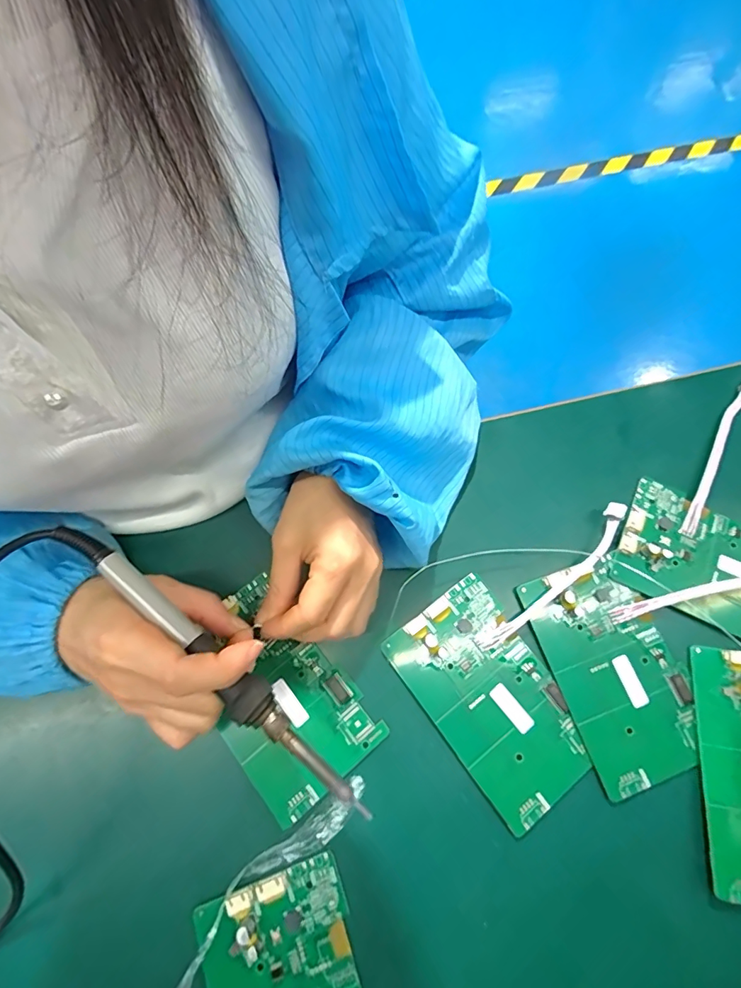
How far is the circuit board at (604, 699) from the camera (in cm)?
29.3
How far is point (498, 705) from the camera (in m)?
0.286
